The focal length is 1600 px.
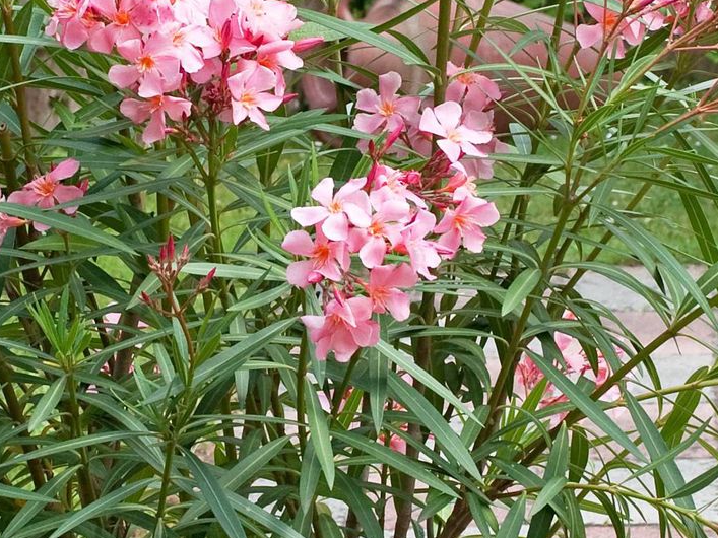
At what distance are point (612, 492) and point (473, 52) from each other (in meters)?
0.43

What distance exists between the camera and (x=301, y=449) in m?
1.50

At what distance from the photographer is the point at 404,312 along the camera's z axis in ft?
3.71

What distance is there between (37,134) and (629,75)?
584mm

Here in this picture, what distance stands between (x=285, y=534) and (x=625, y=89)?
0.46m

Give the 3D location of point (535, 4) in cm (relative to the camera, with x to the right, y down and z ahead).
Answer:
(78, -117, 709)

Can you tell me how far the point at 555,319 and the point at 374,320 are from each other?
0.44 metres

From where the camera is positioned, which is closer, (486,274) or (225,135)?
(225,135)

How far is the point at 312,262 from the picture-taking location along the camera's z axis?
44.2 inches

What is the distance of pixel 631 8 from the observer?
4.58 feet

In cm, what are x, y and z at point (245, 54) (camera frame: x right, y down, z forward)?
(-9, -16, 119)

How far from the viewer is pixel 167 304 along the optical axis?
141cm

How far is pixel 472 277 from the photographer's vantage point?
1442 mm

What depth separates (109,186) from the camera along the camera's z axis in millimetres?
1450

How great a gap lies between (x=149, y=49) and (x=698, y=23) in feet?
1.72

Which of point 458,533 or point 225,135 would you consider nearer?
point 225,135

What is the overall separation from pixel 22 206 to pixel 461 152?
385 millimetres

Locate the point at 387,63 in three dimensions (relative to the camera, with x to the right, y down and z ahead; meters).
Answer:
(0.09, -0.67, 5.23)

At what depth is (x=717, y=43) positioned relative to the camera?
1.44 meters

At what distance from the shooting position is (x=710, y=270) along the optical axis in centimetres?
153
